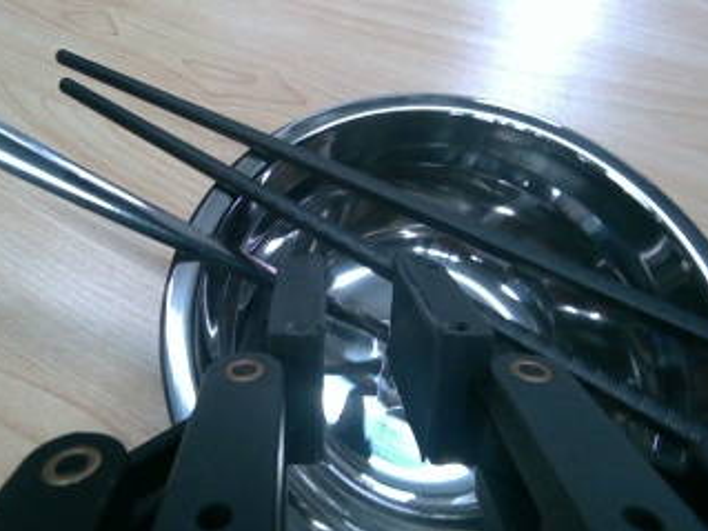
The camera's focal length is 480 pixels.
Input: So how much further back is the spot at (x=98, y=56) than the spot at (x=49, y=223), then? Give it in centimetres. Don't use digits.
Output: Four centimetres
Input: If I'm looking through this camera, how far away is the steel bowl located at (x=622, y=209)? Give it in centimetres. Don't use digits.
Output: Fourteen centimetres
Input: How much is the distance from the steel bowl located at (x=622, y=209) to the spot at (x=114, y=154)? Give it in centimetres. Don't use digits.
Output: Eighteen centimetres
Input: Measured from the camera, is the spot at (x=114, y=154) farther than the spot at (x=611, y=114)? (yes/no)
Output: No
